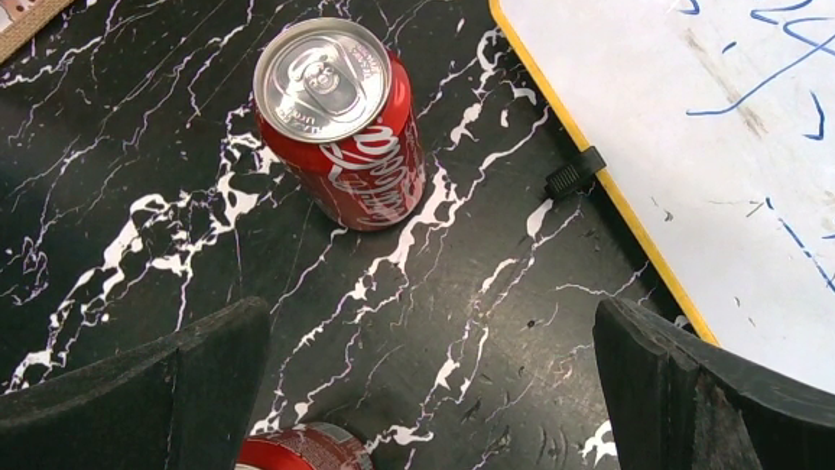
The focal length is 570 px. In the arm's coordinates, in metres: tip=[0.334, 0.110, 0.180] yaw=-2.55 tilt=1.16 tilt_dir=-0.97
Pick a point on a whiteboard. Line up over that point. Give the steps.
Whiteboard: pixel (727, 42)
Spot straight below the gripper: (450, 359)
Gap right in the picture ≈ 0.133 m
Gap up in the picture ≈ 0.139 m
Picture right, in the arm's axes = (cos(yaw), sin(yaw)) = (cos(-2.55), sin(-2.55)) = (-0.830, -0.558)
Picture up, in the arm's axes = (-sin(yaw), cos(yaw)) = (0.558, -0.830)
Move = gap right * picture right + gap up * picture up = 0.133 * (-0.830, -0.558) + 0.139 * (0.558, -0.830) = (-0.033, -0.190) m
New position = tip + move = (0.334, 0.110) + (-0.033, -0.190) = (0.301, -0.080) m
Distance to move = sqrt((-0.033)^2 + (-0.190)^2) = 0.193 m
Lined up already (within 0.02 m)? 0.193 >= 0.02, so no
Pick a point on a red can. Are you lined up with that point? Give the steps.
Red can: pixel (332, 93)
Spot straight below the gripper: (450, 359)
Gap right in the picture ≈ -0.042 m
Gap up in the picture ≈ 0.092 m
Picture right, in the arm's axes = (cos(yaw), sin(yaw)) = (cos(-2.55), sin(-2.55)) = (-0.830, -0.558)
Picture up, in the arm's axes = (-sin(yaw), cos(yaw)) = (0.558, -0.830)
Move = gap right * picture right + gap up * picture up = -0.042 * (-0.830, -0.558) + 0.092 * (0.558, -0.830) = (0.086, -0.053) m
New position = tip + move = (0.334, 0.110) + (0.086, -0.053) = (0.420, 0.057) m
Distance to move = sqrt(0.086^2 + (-0.053)^2) = 0.101 m
Lined up (within 0.02 m)? 0.101 >= 0.02, so no
